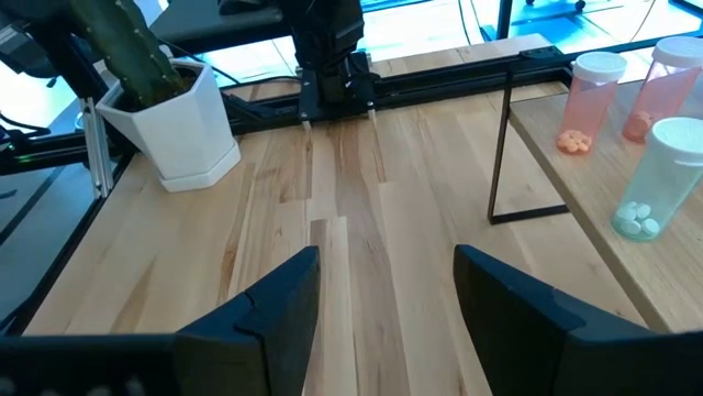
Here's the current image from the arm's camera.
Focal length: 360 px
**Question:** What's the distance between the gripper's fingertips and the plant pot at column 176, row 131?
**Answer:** 422mm

